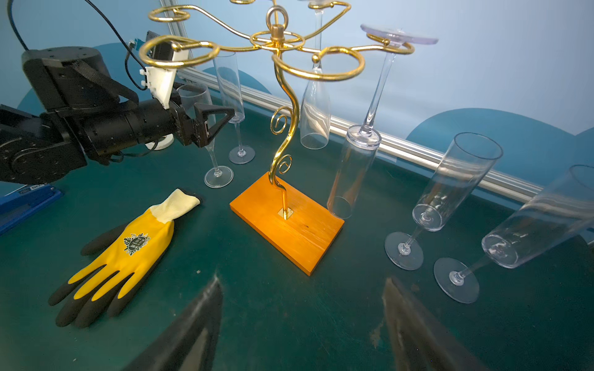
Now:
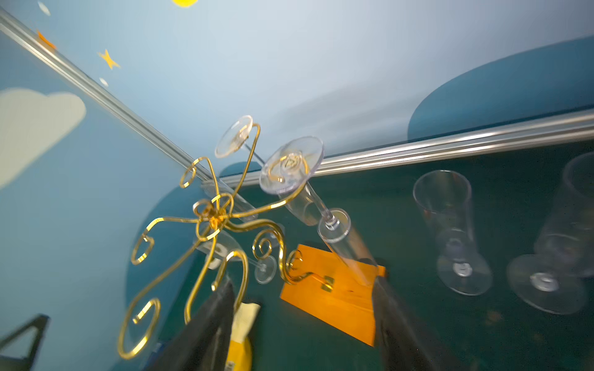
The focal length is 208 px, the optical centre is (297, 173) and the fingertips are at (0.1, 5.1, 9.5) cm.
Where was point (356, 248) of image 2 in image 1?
[356, 182]
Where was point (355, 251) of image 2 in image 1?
[354, 182]
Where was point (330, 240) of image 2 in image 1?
[358, 146]
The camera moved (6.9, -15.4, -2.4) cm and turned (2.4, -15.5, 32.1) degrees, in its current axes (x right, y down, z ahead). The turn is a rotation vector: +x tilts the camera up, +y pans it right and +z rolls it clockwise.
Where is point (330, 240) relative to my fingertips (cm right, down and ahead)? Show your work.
Same point in image 1: (358, 146)
Lens distortion: small
With the camera's turn undone = (358, 146) rotated by (-2.4, 15.5, -32.1) degrees = (397, 104)
Shift in y = 104 - 240 = -136 px
Pixels from centre = 104 - 173 = -69 px
Depth = (focal length · move down - pixels from centre · move ahead) / shift = (208 · (-15.4) - (-69) · (-2.4)) / (-136) = (-3203.2 - 165.6) / (-136) = -3368.8 / (-136) = 24.8 cm
Right of the camera ≈ 4.0 cm
Down from the camera ≈ 7.4 cm
From the fingertips = (right, down, depth) - fingertips = (4.0, 7.4, 24.8) - (0.1, 5.1, 9.5) = (3.9, 2.3, 15.3) cm
Between the fingers? no
